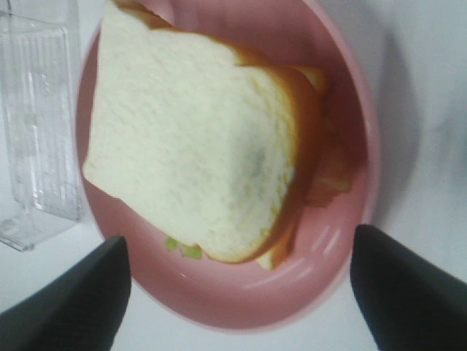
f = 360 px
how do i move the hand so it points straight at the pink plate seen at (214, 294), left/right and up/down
0.4 in to the left, then 3.5 in down
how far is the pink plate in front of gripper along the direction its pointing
roughly 3.4 in
